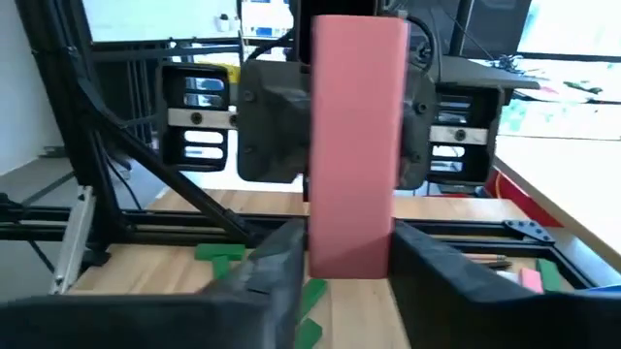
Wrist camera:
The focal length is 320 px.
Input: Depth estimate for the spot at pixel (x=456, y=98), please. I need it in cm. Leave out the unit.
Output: 18.0
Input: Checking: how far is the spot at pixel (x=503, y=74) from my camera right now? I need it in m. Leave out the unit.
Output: 0.820
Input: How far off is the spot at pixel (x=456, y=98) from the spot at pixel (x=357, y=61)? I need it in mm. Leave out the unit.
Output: 117
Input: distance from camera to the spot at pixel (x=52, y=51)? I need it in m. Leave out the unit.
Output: 0.379
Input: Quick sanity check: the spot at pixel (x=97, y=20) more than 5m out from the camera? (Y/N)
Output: N.
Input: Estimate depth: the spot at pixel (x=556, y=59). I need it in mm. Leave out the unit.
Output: 2690
